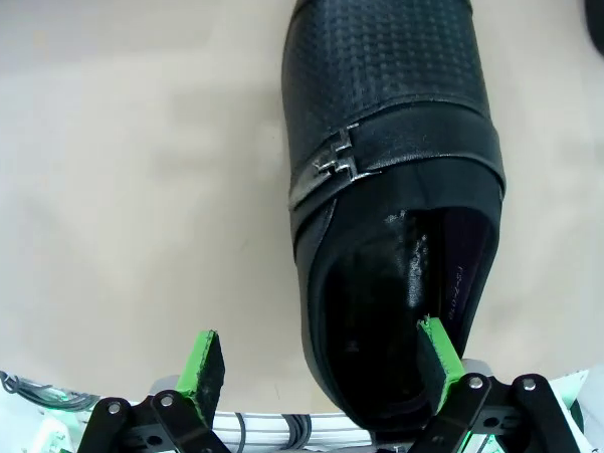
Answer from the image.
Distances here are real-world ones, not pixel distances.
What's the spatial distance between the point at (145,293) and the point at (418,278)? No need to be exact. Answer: roughly 6 inches
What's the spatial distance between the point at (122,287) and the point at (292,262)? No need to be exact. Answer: roughly 4 inches
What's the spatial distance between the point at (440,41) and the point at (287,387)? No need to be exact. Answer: roughly 9 inches
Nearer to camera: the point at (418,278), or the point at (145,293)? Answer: The point at (418,278) is nearer.
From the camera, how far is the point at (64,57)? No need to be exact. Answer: Its depth is about 6 inches.
